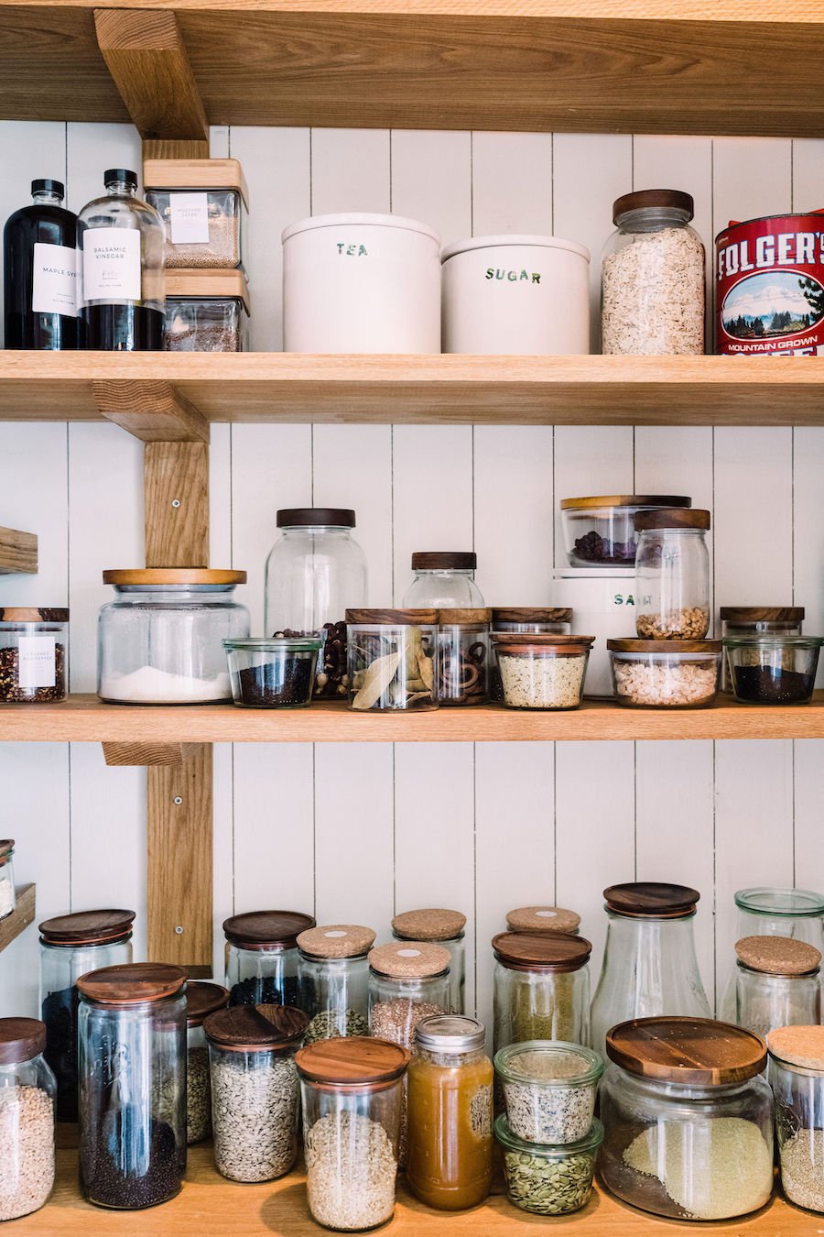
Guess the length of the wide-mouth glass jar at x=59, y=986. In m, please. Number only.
0.23
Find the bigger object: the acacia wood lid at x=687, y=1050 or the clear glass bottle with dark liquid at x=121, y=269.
clear glass bottle with dark liquid
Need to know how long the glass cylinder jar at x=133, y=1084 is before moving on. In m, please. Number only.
0.25
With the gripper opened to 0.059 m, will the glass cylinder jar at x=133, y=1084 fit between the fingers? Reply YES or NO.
NO.
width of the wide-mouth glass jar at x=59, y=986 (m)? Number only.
0.10
